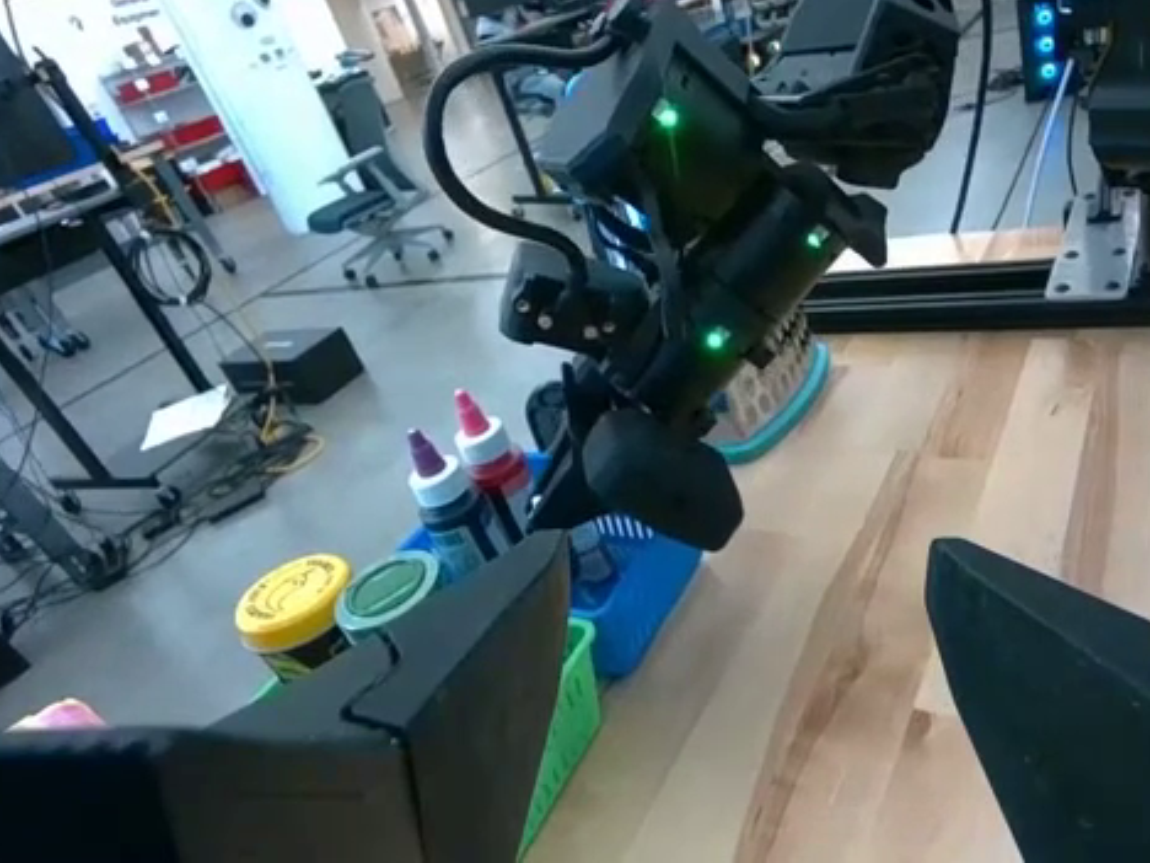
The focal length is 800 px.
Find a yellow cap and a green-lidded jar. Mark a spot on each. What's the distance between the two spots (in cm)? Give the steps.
Yellow cap: at (286, 606), depth: about 32.5 cm
Green-lidded jar: at (389, 588), depth: about 31.7 cm
Difference across the image: about 4.7 cm
Depth difference = 32.5 - 31.7 = 0.8 cm
Distance = sqrt(difference across the image^2 + depth difference^2) = sqrt(4.7^2 + 0.8^2) = 4.8 cm
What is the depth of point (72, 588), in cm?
252.8
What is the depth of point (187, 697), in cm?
188.2
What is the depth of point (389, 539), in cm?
221.0
